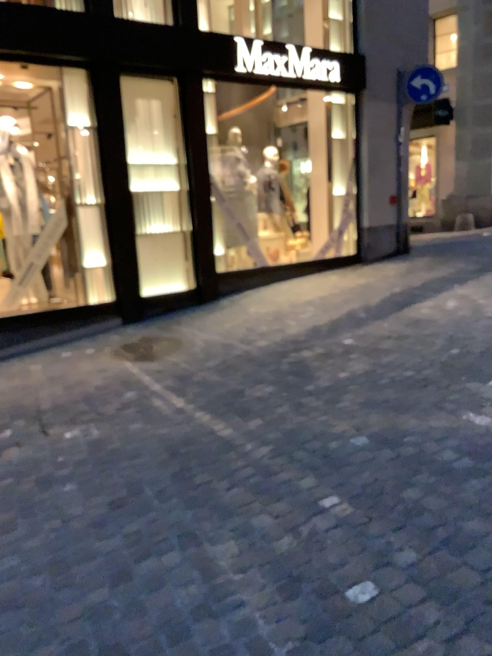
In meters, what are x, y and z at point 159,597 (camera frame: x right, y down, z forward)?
(-0.30, 0.96, 1.93)

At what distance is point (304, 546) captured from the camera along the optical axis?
2084mm

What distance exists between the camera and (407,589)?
5.85 ft

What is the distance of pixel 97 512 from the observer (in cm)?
254

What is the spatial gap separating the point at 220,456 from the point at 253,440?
222 millimetres

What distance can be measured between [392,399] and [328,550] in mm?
1428

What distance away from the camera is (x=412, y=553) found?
195 cm

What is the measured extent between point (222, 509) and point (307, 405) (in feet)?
3.82

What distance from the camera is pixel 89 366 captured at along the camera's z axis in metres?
4.86

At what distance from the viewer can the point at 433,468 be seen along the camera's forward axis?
2.46m

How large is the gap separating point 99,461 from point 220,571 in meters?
1.30

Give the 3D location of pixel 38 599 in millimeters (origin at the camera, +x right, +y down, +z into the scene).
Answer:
(-750, 1013, 2010)

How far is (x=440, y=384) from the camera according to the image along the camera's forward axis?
11.1 ft

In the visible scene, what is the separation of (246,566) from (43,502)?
3.98 ft

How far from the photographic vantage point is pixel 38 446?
342cm

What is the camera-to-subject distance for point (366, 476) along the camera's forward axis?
8.17ft

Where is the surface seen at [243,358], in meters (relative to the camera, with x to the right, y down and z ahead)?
(-0.01, 0.31, 4.58)

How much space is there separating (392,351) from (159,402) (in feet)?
5.82
